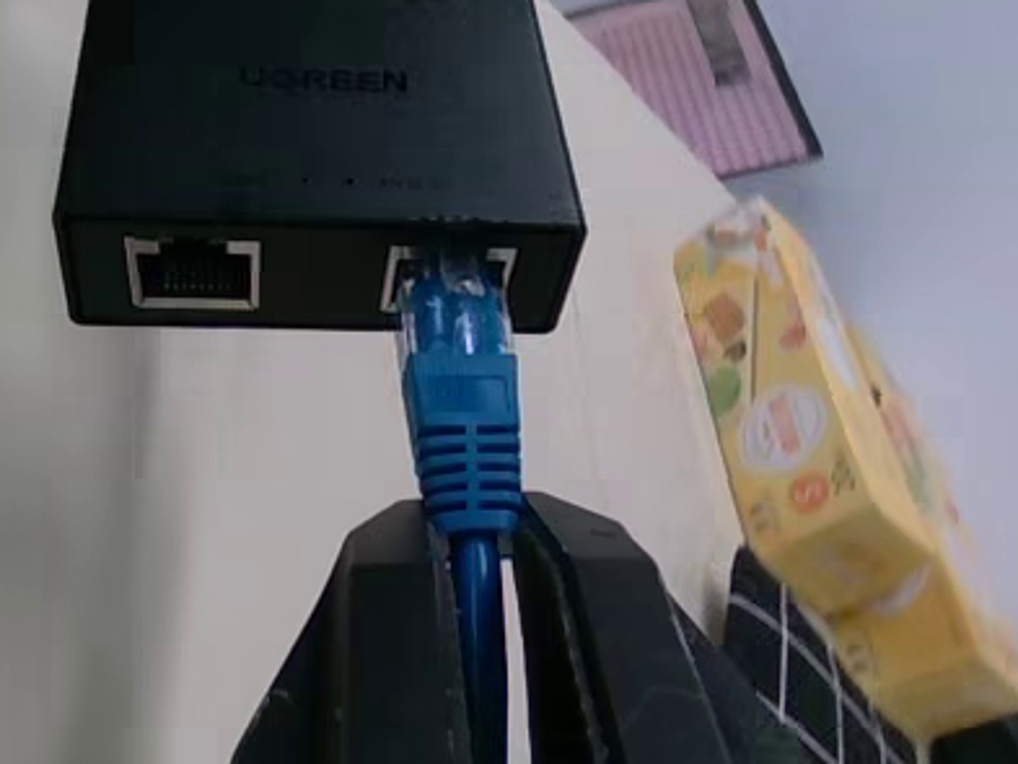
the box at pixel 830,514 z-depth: 42.7 cm.
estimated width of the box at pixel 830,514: 7.2 cm.
